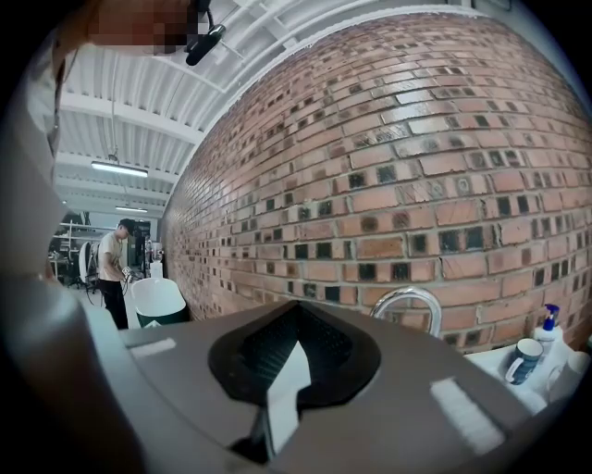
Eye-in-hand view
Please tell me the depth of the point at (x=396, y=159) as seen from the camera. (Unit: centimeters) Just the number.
28.7

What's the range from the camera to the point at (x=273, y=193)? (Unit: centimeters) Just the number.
52.9

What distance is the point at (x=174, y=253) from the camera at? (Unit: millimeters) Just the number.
1870

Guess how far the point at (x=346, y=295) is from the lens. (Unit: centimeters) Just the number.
35.0

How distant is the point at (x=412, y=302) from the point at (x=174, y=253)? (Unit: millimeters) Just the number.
2821

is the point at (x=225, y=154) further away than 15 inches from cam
yes

